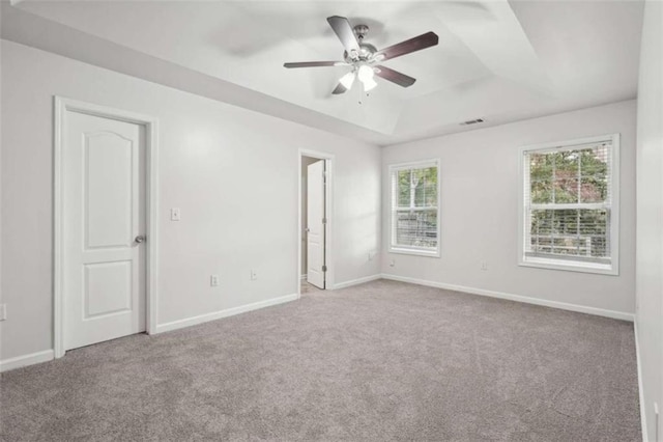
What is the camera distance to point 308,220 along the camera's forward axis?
5.87 m

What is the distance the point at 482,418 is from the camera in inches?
78.0

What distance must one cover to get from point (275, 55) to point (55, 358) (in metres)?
3.34

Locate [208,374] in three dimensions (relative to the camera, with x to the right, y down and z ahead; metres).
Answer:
(-0.92, 1.15, 2.52)

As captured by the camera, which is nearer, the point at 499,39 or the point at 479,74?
the point at 499,39

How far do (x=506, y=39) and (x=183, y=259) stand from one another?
3.62 metres

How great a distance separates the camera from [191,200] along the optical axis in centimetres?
361

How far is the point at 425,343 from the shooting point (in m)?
3.11

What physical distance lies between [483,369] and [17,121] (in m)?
4.06

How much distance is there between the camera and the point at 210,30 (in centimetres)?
296

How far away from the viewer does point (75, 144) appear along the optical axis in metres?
2.92

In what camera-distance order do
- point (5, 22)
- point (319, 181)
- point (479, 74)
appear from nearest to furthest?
point (5, 22), point (479, 74), point (319, 181)

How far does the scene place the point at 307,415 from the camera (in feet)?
6.59

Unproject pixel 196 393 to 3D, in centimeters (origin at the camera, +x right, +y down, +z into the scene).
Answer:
(-90, 115, 224)

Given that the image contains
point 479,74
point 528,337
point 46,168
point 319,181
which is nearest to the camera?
point 46,168

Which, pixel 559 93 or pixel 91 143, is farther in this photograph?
pixel 559 93

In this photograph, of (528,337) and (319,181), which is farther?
(319,181)

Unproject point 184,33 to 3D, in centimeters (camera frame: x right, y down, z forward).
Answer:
(-125, -159, 286)

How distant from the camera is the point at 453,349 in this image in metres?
2.99

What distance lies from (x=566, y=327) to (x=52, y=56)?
5421 mm

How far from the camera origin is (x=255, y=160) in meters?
4.19

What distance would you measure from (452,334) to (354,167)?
3194 millimetres

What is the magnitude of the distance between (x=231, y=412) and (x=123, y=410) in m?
0.67
